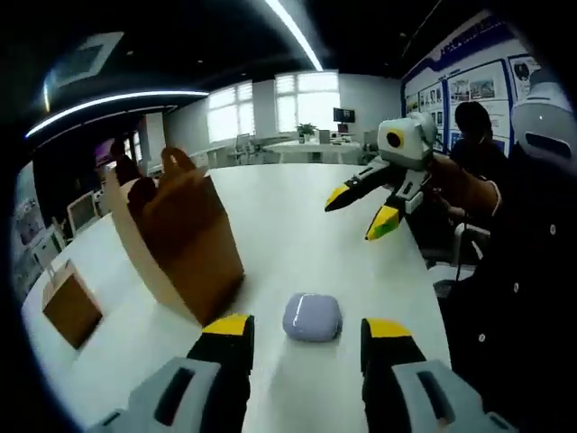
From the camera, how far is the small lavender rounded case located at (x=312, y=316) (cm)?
15.4 cm
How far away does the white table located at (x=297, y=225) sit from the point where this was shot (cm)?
34.2 cm
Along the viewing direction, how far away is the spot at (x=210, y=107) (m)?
4.047 m
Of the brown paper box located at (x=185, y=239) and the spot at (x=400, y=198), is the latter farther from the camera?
yes
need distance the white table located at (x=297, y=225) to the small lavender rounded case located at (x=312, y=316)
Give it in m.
0.206 m
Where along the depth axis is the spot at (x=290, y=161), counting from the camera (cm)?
310.4 cm
